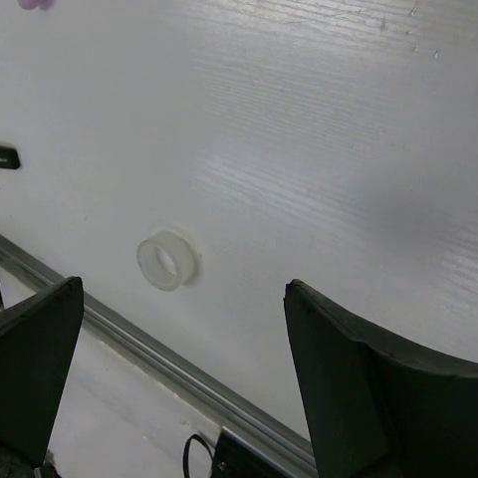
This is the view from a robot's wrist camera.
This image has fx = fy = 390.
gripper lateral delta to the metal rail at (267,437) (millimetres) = right 74
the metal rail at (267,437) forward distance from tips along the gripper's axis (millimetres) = 13
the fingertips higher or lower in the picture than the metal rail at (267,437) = higher
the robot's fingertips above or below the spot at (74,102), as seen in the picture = below
